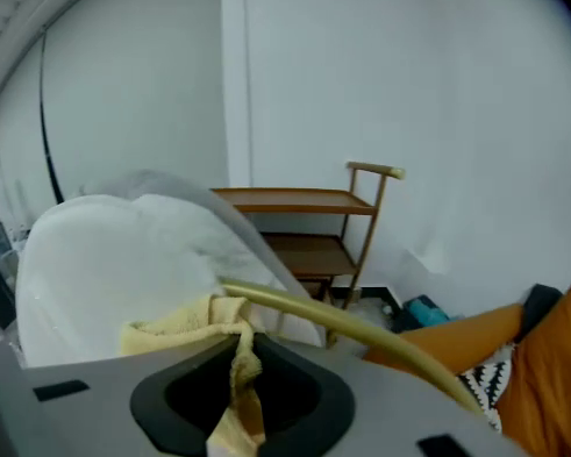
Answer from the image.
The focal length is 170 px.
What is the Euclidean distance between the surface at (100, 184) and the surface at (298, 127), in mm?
1390 mm

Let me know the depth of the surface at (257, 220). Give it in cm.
That's 87.6 cm.

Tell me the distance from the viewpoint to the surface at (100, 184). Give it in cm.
It's about 84.4 cm away.

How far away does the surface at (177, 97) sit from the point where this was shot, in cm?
Its depth is about 73.3 cm.

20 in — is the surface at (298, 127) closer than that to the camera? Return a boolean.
false

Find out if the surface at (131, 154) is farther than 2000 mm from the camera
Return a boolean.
false

